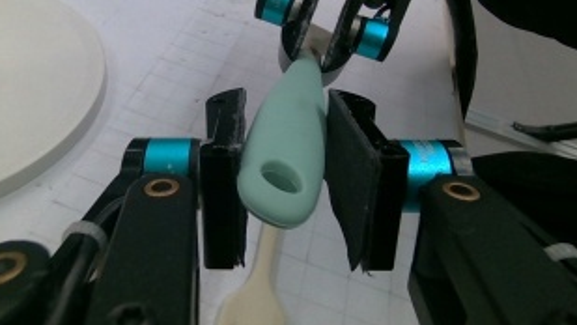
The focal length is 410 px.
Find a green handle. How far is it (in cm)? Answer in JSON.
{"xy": [281, 174], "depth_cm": 8.2}
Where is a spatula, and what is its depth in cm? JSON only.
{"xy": [251, 310], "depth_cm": 19.8}
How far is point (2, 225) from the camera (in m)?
0.21
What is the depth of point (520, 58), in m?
1.53
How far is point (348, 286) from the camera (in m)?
0.22
